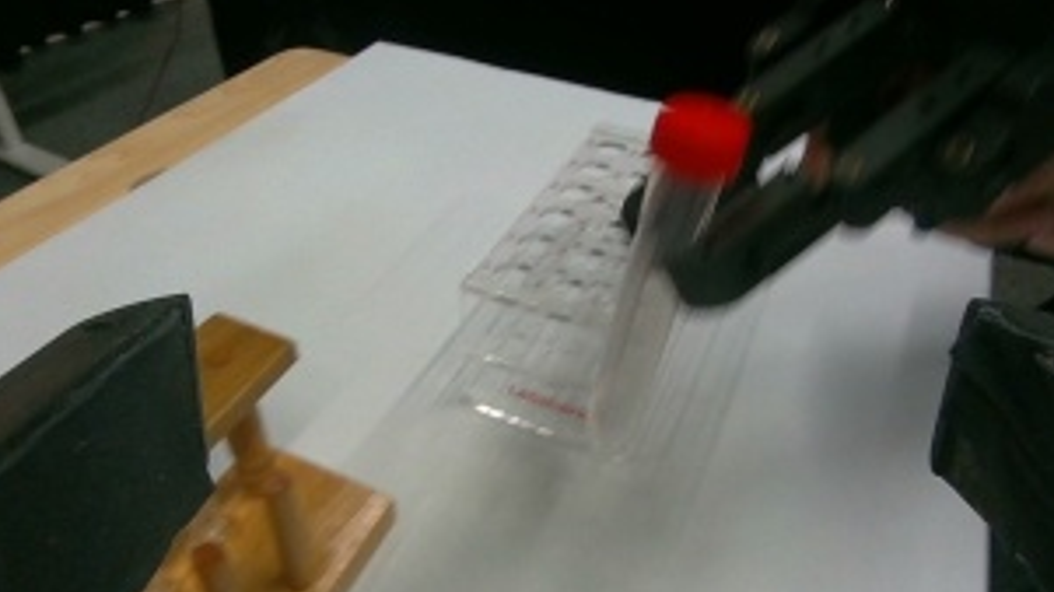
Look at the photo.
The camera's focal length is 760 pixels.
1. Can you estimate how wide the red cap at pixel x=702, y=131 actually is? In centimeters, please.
Maybe 2.0 centimeters.
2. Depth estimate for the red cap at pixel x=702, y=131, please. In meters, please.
I'd estimate 0.167 meters.
